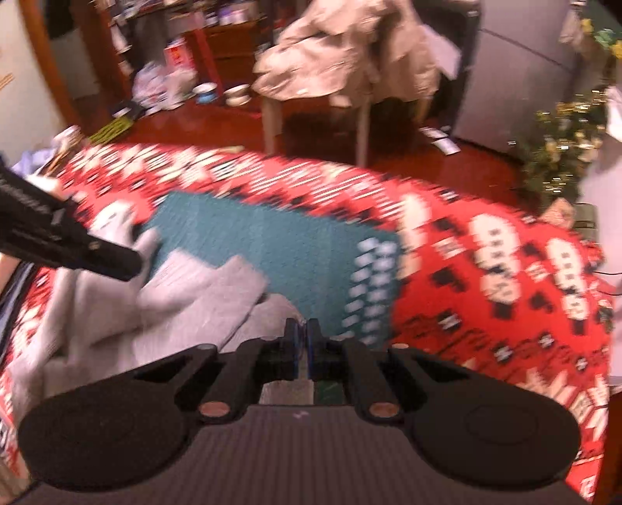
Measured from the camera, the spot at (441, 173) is 3.6 ft away.
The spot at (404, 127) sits 4.3 ft from the camera.
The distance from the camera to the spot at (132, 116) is 5.0 ft.
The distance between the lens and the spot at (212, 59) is 4.4 ft.
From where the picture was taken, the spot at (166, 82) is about 5.1 ft away.
